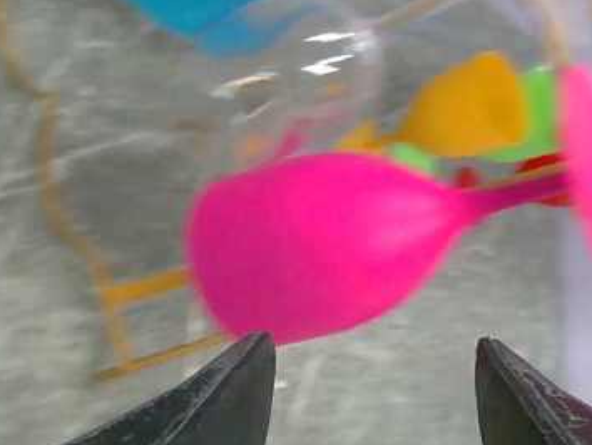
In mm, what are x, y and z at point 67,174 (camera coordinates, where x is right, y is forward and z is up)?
(-149, 456, 31)

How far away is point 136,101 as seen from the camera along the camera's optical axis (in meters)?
0.505

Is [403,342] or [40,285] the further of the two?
[403,342]

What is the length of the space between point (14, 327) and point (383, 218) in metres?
0.270

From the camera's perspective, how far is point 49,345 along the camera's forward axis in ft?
1.388

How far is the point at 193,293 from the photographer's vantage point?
499 millimetres

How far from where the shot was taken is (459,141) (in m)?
0.554

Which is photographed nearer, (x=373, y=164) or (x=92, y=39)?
(x=373, y=164)

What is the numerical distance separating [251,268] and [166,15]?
0.371ft

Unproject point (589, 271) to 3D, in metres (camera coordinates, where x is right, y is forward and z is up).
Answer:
(0.430, 0.910, -0.071)

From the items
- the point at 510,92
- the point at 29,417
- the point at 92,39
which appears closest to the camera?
the point at 29,417

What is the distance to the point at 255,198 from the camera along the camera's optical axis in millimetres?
270

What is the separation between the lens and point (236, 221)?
0.272 m

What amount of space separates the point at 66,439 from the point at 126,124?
220mm

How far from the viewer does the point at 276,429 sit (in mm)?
522

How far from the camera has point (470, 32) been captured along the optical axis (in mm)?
879

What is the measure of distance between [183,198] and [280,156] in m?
0.244

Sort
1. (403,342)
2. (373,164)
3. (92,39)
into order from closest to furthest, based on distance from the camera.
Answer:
1. (373,164)
2. (92,39)
3. (403,342)

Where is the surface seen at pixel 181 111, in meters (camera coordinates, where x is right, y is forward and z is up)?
(-0.087, 0.530, 0.086)

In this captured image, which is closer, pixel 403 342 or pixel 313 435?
pixel 313 435

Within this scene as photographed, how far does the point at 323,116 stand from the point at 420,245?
70 mm

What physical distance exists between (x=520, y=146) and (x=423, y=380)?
25.5 cm

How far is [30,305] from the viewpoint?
1.382 feet
